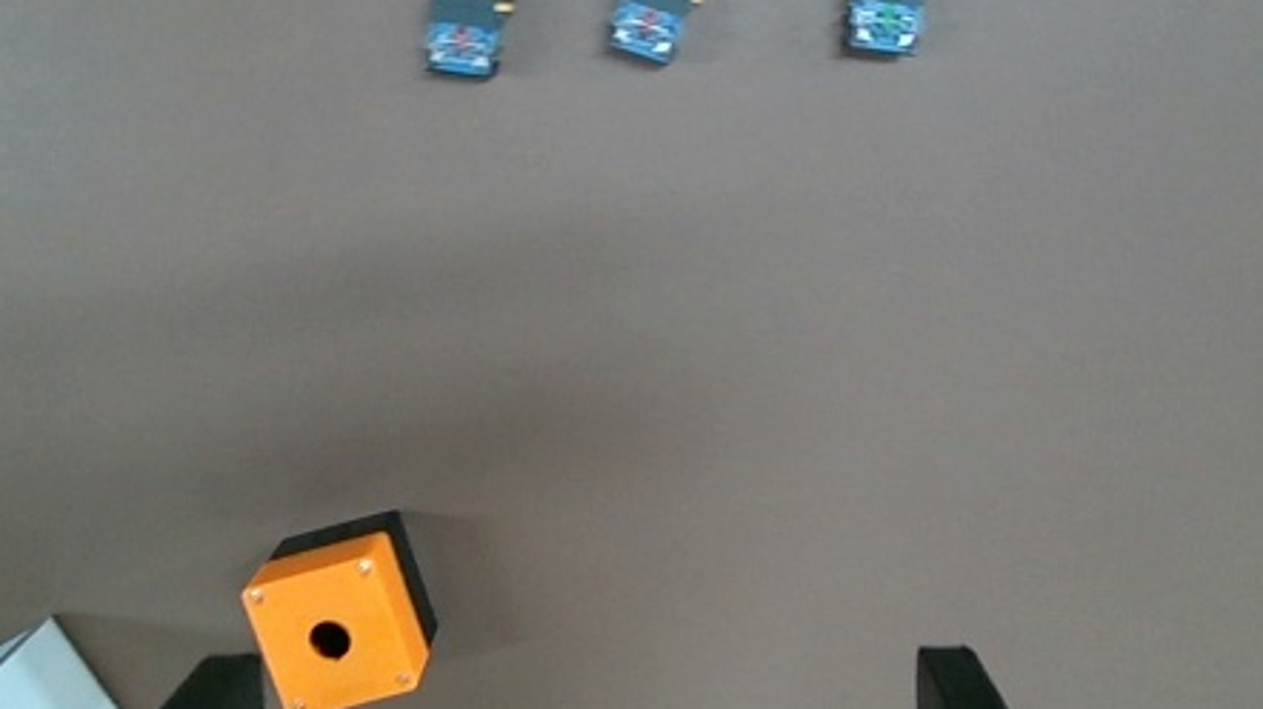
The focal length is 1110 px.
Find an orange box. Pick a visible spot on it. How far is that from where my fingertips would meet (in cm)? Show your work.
Where the fingertips would meet: at (591, 670), depth ≈ 16.4 cm
Orange box: at (344, 618), depth ≈ 57.3 cm
Ahead = object depth - fingertip depth = 57.3 - 16.4 = 40.9 cm
Right of the fingertips ≈ -15.5 cm
Down from the fingertips ≈ 12.3 cm
Straight-line distance = √(ahead² + right² + down²) = √(40.9² + (-15.5)² + 12.3²) = 45.4 cm
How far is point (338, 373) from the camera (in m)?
0.611
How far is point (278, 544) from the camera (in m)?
0.628
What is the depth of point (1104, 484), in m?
0.625
